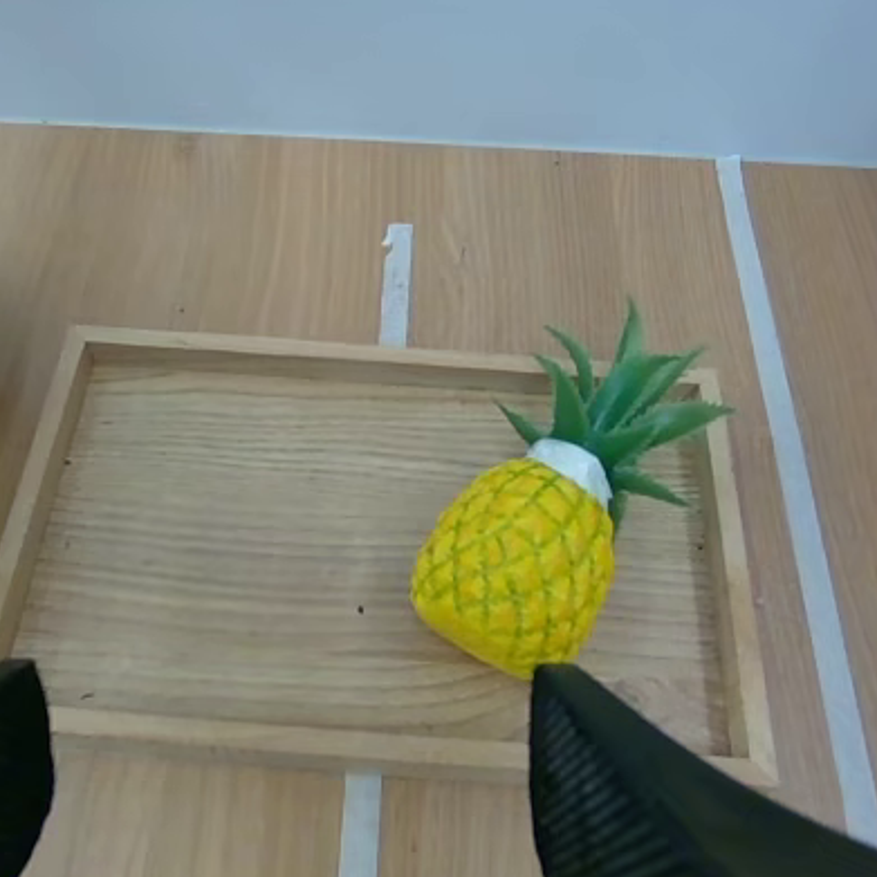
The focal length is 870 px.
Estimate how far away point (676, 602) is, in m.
0.311
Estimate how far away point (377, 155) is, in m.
0.438
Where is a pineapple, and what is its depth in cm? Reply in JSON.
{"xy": [512, 570], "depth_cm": 25.6}
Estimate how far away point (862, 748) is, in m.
0.294
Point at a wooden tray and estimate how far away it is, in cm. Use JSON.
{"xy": [229, 503], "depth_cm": 32.8}
